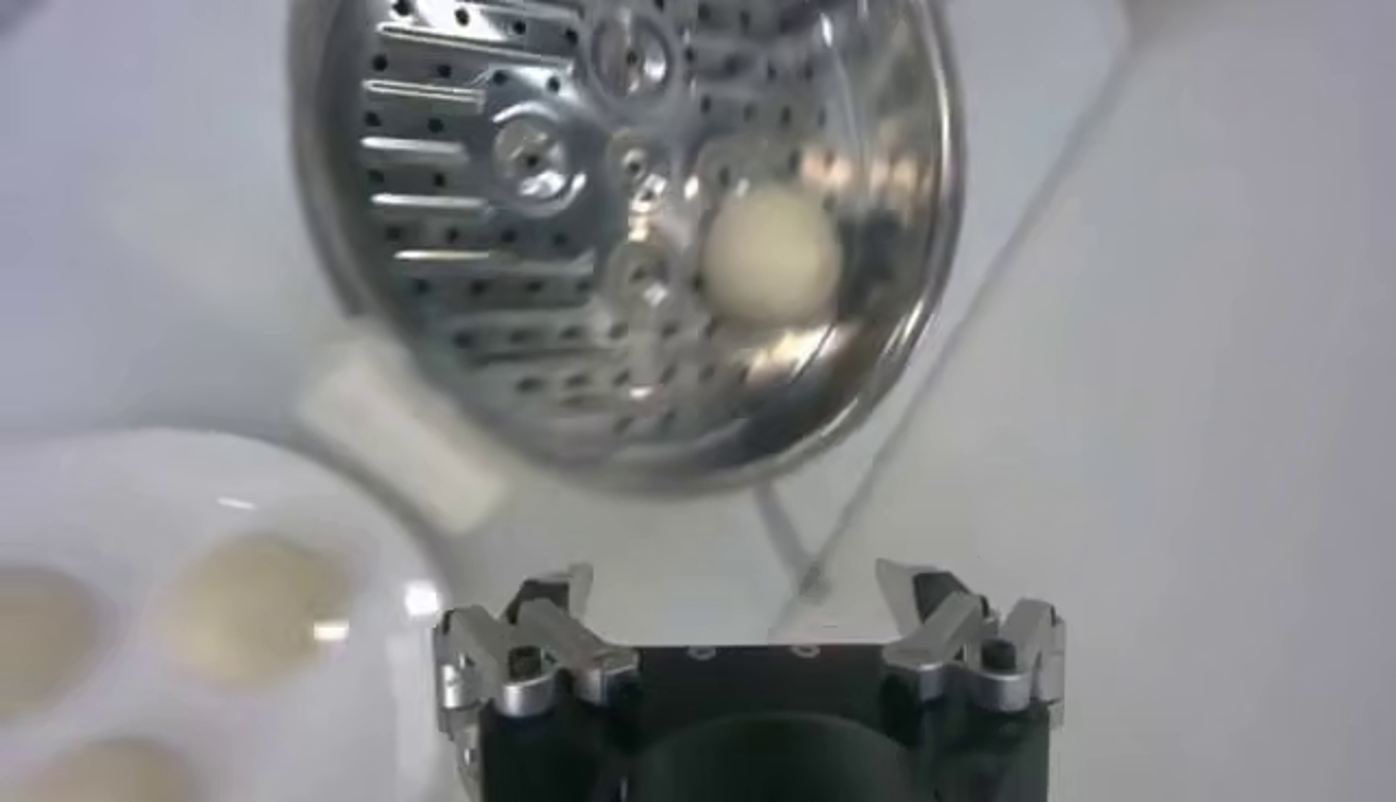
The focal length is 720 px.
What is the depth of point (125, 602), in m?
0.386
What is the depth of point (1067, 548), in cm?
74.2
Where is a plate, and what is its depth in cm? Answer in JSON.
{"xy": [129, 491], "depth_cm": 37.9}
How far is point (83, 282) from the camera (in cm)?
37.0
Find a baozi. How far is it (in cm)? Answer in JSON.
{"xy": [768, 256], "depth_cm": 35.6}
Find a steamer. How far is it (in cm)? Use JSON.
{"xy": [480, 240], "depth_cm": 32.2}
